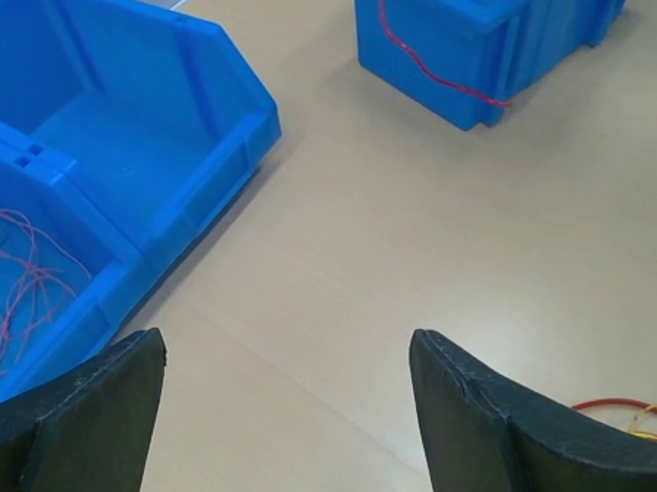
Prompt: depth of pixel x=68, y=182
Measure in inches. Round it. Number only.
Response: 13

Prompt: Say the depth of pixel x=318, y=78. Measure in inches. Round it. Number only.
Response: 21

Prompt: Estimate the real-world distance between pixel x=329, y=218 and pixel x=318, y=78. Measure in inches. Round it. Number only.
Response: 6

